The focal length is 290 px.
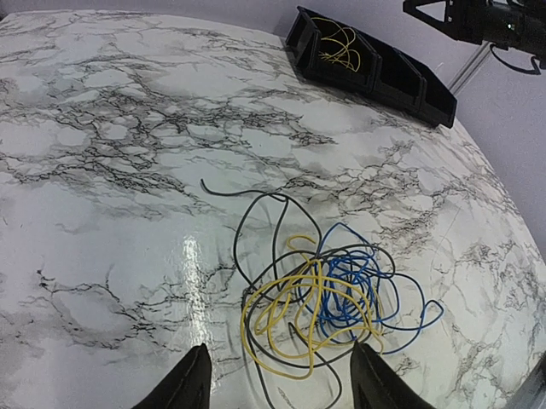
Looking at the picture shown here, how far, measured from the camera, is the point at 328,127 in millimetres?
367

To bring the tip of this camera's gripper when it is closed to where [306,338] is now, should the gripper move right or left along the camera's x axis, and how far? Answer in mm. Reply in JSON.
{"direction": "right", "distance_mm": 20}

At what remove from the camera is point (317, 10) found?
500mm

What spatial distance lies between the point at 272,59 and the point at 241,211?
31.4 cm

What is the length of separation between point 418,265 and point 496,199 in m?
0.394

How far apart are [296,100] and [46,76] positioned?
12.94 inches

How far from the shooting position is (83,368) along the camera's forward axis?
0.424ft

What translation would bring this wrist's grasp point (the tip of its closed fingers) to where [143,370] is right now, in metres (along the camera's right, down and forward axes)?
(-0.084, 0.045, 0.052)

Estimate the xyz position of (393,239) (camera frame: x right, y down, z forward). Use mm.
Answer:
(124, 31, 294)

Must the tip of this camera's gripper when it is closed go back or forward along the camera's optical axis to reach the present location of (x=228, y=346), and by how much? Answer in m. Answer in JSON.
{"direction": "forward", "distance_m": 0.082}

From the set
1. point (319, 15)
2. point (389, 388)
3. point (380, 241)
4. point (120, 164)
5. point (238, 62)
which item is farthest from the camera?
point (319, 15)

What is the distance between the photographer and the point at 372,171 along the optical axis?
347 mm

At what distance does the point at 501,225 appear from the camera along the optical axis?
443 millimetres

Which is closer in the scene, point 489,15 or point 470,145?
point 489,15

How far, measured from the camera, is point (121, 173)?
21.5 centimetres

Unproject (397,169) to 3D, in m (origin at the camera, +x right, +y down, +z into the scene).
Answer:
(0.167, -0.058, 0.377)

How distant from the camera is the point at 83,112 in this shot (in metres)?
0.232

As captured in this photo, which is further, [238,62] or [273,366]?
[238,62]

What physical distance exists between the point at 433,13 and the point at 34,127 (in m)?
0.808

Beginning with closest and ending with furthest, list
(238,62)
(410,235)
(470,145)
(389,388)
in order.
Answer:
1. (389,388)
2. (410,235)
3. (238,62)
4. (470,145)

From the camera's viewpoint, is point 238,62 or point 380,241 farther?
point 238,62

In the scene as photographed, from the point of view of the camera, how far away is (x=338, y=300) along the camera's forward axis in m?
0.223

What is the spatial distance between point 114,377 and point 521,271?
1.979ft

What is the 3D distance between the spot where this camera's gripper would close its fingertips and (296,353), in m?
0.108

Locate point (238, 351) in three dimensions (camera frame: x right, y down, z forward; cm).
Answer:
(-2.7, 9.4, 17.5)

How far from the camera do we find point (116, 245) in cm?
18.2

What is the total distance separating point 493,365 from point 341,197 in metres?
0.284
